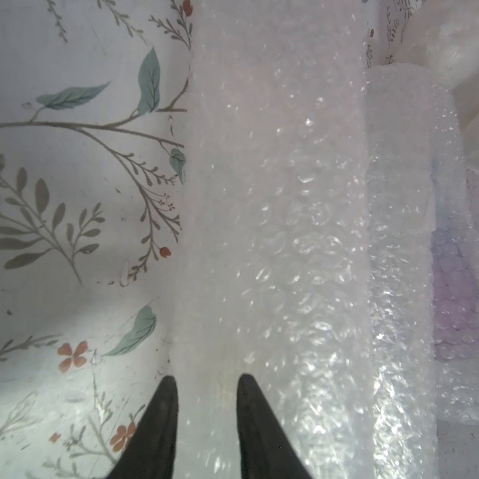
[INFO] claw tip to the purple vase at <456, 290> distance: 0.198 metres
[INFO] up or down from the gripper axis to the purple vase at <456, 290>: down
